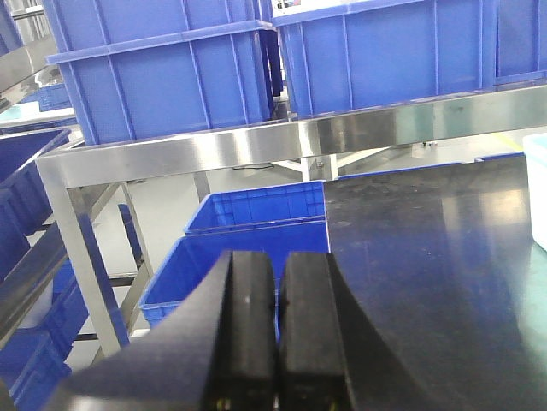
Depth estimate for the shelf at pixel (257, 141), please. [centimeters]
66.5 centimeters
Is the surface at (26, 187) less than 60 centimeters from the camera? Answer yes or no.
no
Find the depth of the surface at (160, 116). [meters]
0.712 meters
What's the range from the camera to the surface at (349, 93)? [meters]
0.685 meters
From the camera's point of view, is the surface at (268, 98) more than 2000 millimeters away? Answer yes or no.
no
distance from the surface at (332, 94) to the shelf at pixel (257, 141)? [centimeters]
14.7 centimeters
